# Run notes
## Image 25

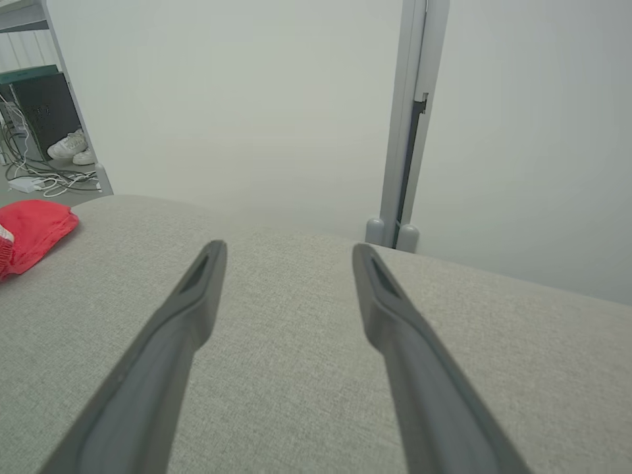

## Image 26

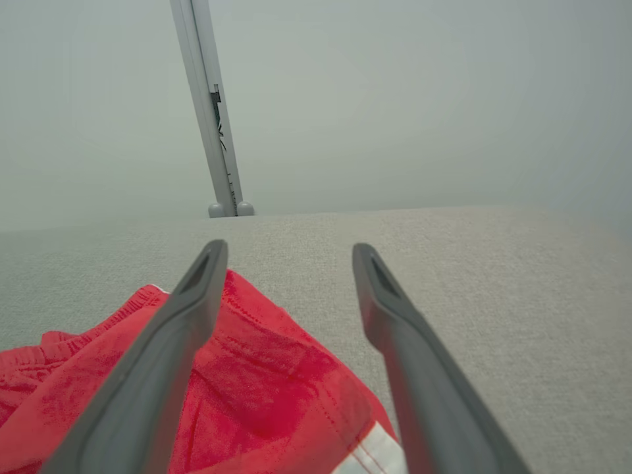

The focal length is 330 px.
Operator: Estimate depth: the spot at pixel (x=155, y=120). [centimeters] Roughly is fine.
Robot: 65
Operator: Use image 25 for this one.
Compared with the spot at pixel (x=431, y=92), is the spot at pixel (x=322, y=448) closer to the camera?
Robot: yep
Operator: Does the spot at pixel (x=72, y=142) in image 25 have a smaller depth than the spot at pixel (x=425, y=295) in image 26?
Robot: nope
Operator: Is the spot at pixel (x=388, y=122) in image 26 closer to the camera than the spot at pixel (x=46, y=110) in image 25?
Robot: yep
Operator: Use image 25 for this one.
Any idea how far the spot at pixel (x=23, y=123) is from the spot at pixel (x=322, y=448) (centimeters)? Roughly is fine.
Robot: 226
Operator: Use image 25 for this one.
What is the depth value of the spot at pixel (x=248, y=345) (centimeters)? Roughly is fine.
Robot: 27
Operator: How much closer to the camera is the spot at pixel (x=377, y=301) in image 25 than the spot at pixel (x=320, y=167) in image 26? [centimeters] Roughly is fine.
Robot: 62
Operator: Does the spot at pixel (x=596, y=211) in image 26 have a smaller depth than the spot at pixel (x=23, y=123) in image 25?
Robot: yep
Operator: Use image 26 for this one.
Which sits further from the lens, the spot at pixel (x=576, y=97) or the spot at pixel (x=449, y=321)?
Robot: spot at pixel (x=576, y=97)
